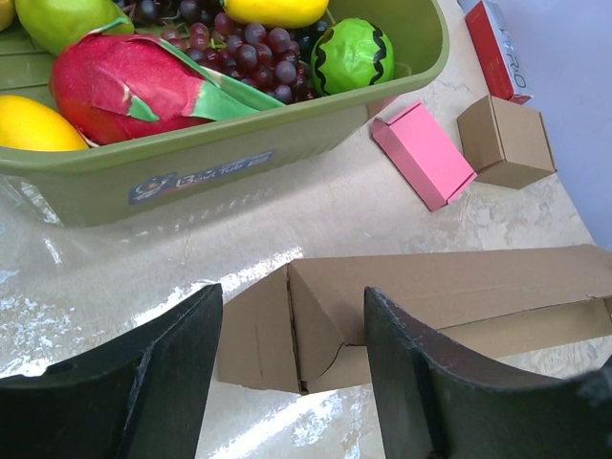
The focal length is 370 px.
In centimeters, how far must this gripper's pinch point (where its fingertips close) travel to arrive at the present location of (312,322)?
2.3

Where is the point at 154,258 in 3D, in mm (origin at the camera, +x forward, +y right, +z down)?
(327, -139, 23)

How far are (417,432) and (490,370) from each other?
21mm

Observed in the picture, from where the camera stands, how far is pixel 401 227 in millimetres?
454

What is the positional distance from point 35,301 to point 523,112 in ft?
2.03

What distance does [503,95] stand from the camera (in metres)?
0.60

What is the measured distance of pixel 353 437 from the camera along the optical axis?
1.159 feet

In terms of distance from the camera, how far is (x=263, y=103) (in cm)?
30.9

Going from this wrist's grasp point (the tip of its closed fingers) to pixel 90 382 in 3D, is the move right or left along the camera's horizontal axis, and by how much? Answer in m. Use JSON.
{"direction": "left", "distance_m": 0.028}

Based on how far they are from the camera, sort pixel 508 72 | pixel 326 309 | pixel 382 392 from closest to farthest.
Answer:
pixel 382 392, pixel 326 309, pixel 508 72

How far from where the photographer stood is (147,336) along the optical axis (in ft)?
0.30

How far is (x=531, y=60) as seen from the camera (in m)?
0.66

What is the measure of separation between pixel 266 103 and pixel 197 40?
10.3 centimetres

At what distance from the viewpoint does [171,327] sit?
0.323 ft

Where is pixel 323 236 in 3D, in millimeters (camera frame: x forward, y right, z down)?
(405, 12, 4)

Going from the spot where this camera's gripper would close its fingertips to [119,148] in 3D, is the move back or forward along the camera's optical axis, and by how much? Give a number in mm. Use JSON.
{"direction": "forward", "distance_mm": 28}

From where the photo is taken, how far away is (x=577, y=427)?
3.7 centimetres

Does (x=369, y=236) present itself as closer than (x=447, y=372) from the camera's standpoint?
No

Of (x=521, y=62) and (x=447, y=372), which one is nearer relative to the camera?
(x=447, y=372)

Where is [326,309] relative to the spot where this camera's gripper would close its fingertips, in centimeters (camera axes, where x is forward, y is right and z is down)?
(0.8, 1.4, 0.8)

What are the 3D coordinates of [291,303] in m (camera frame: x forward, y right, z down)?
(0.182, -0.010, 0.035)

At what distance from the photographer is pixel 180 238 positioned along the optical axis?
0.34 metres

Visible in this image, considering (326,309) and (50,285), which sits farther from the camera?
(50,285)

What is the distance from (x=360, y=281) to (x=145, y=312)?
212mm

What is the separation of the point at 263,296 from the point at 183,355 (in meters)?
0.11

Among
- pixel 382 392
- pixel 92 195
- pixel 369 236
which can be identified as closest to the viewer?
pixel 382 392

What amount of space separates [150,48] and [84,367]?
0.26 metres
